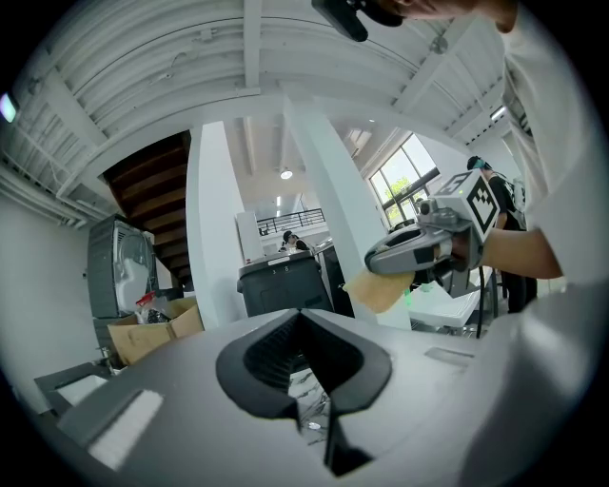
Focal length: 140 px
how far away is the scrubber at x=381, y=291 from the camera in this shot
Report lengths in inches.
Answer: 6.5 inches.
Please give distance of the point at x=373, y=175 from the scrubber at x=381, y=291. Report lengths in inches.
Answer: 341.7 inches.
What distance is the point at x=331, y=272 from the camera at? Report lengths in inches.
Answer: 48.9 inches.
Is the point at x=173, y=206 farther from the camera than the point at x=267, y=130, or is it the other way around?
Answer: The point at x=267, y=130.
Is the point at x=295, y=139 in excess of 20 inches from the lens?
Answer: Yes.
How far away does the point at x=373, y=175 sit from the point where this was shot? Report lengths in inches.
Answer: 275.9 inches.
Range to the point at x=398, y=262? Report lengths in inches.
Answer: 5.7 inches.
